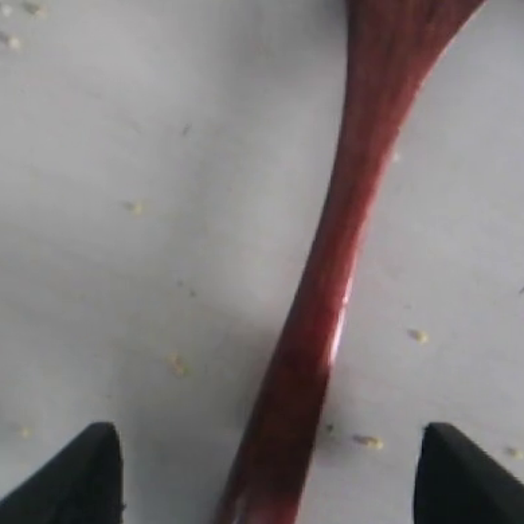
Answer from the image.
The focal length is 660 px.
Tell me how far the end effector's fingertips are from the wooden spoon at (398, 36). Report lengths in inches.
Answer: 3.2
